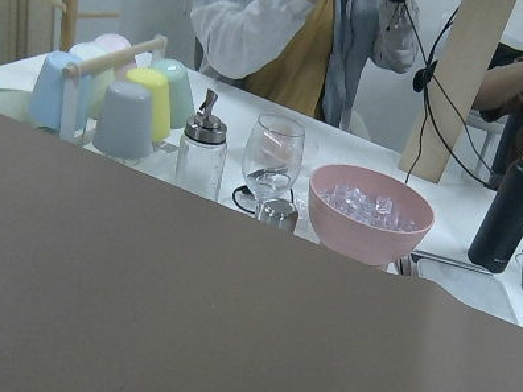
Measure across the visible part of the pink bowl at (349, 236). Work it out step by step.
Actual span ~ 17.1 cm
Edges: (310, 192), (422, 238)
Apparent span = sqrt((422 - 310)**2 + (238 - 192)**2) = 121 px
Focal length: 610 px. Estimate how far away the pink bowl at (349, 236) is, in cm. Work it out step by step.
Depth = focal length * actual span / apparent span = 610 * 17.1 / 121 = 86.2 cm
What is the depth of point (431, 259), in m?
0.947
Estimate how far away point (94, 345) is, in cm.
50.1
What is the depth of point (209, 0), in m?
1.268
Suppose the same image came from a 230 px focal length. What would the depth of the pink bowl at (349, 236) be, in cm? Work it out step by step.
Depth = focal length * actual span / apparent span = 230 * 17.1 / 121 = 32.5 cm
